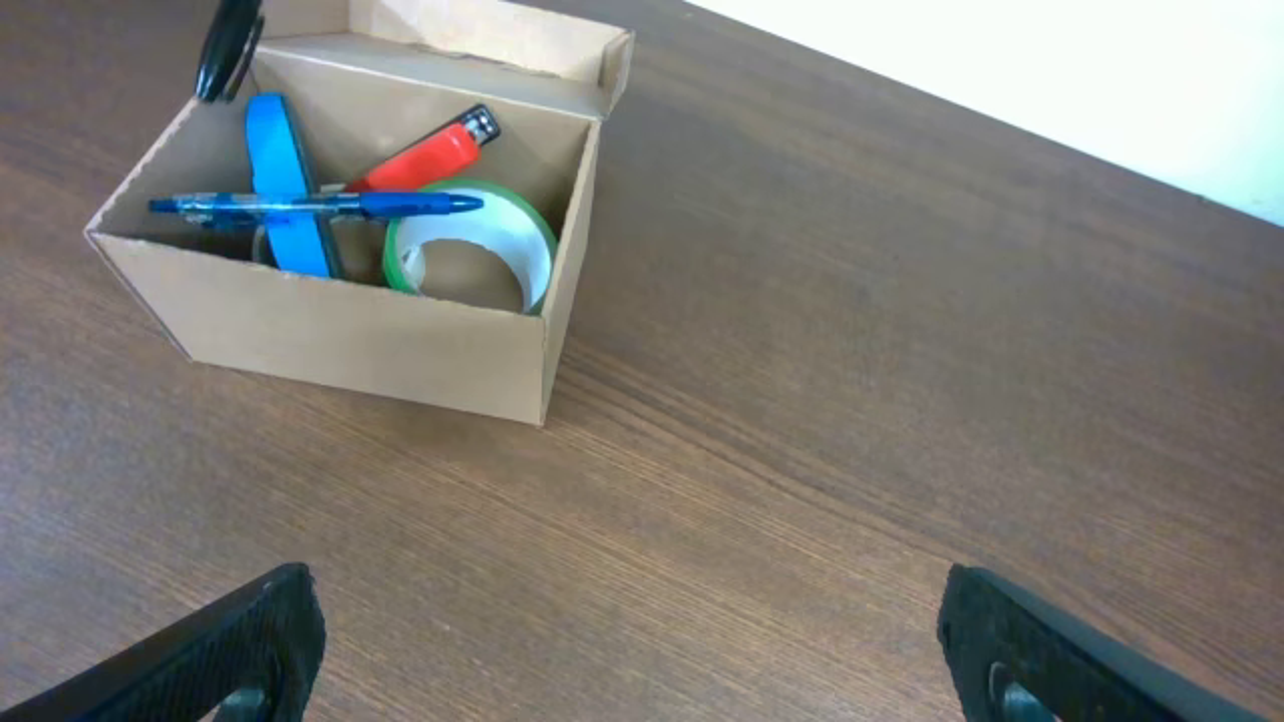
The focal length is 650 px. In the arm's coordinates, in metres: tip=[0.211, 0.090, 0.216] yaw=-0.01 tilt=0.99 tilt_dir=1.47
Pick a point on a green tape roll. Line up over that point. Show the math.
Green tape roll: at (506, 227)
Going straight down, the gripper lands at: (561, 707)
Gap right in the picture: about -0.050 m
Gap up in the picture: about 0.236 m
Picture right, in the arm's axes = (cos(yaw), sin(yaw)) = (cos(-0.01), sin(-0.01)) = (1.000, -0.010)
Picture up, in the arm's axes = (-sin(yaw), cos(yaw)) = (0.010, 1.000)
Move = gap right * picture right + gap up * picture up = -0.050 * (1.000, -0.010) + 0.236 * (0.010, 1.000) = (-0.048, 0.236) m
Goal = tip + move = (0.211, 0.090) + (-0.048, 0.236) = (0.163, 0.326) m
Length of the move = sqrt((-0.048)^2 + 0.236^2) = 0.241 m
Lined up before the move (within 0.02 m)? 0.241 >= 0.02, so no
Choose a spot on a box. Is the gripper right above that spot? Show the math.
Box: at (382, 63)
Going straight down, the gripper lands at: (561, 707)
Gap right in the picture: about -0.126 m
Gap up in the picture: about 0.305 m
Picture right, in the arm's axes = (cos(yaw), sin(yaw)) = (cos(-0.01), sin(-0.01)) = (1.000, -0.010)
Picture up, in the arm's axes = (-sin(yaw), cos(yaw)) = (0.010, 1.000)
Move = gap right * picture right + gap up * picture up = -0.126 * (1.000, -0.010) + 0.305 * (0.010, 1.000) = (-0.123, 0.306) m
Goal = tip + move = (0.211, 0.090) + (-0.123, 0.306) = (0.088, 0.396) m
Length of the move = sqrt((-0.123)^2 + 0.306^2) = 0.330 m
Lined up (within 0.02 m)? 0.330 >= 0.02, so no
